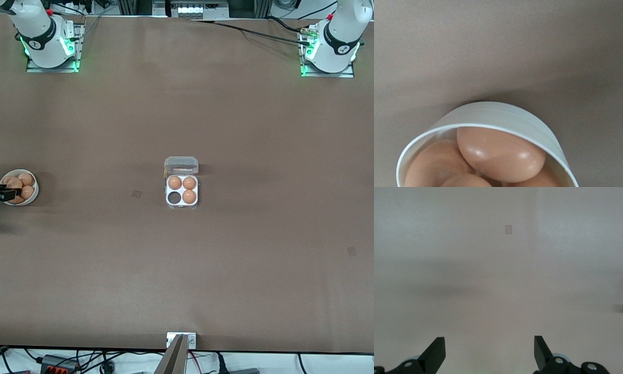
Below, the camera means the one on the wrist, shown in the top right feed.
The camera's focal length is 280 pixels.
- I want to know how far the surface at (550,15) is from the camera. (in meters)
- About 0.161 m from the camera.
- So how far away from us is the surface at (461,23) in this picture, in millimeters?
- Somewhere near 170 mm.
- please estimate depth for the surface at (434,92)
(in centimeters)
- I'd estimate 19.7 cm.
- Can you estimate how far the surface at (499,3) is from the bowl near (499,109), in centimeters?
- Somewhere around 6.3 cm.
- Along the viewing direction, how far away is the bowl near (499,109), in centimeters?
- It's 17.4 cm away.
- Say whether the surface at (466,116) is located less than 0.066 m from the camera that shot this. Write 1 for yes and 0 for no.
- 0
